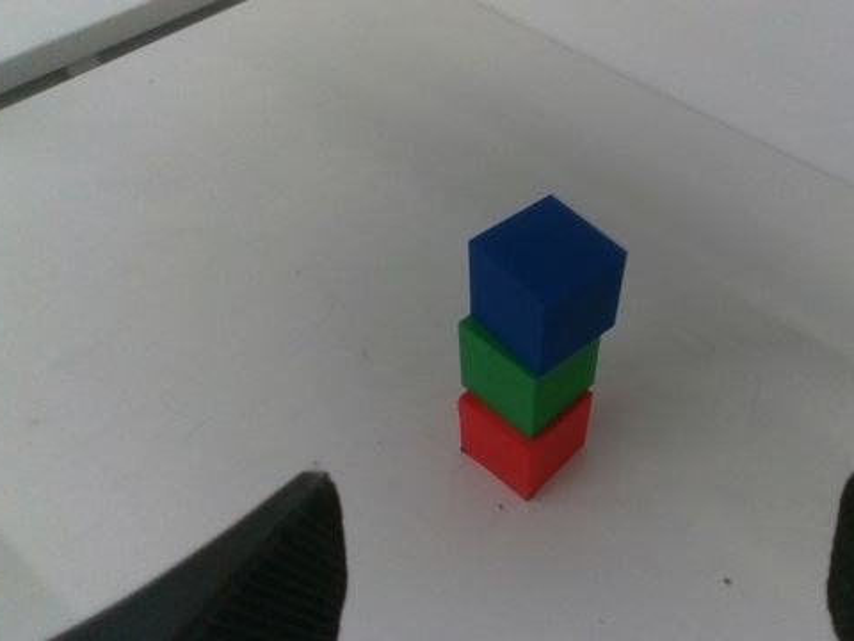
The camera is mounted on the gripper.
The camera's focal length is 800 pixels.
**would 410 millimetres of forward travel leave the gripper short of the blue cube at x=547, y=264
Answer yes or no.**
no

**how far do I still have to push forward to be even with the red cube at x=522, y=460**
255 millimetres

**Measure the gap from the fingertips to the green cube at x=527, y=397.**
249 millimetres

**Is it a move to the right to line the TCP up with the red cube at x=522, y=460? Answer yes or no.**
no

